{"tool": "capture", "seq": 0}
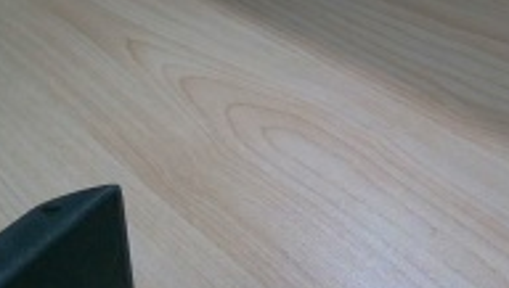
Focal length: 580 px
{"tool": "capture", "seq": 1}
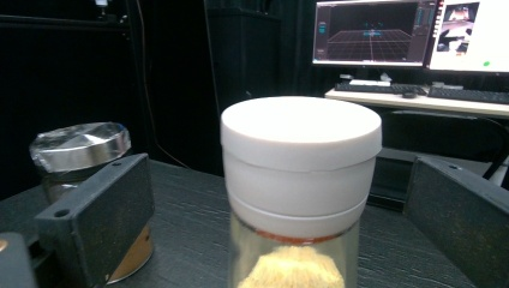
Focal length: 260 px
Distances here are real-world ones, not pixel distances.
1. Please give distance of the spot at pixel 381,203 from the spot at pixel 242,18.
roughly 1.114 meters
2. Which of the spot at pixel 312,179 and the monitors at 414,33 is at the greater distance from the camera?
the monitors at 414,33
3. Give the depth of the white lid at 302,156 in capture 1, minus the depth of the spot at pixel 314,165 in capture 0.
-0.098 meters
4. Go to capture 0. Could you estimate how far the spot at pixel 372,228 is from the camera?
roughly 0.149 meters
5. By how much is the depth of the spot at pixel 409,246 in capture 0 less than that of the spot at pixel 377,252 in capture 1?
0.066 meters
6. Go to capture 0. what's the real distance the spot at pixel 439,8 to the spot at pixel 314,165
roughly 0.121 meters
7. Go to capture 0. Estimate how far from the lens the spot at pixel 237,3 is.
roughly 0.270 meters
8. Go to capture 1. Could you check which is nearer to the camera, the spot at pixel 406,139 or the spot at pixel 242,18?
the spot at pixel 406,139
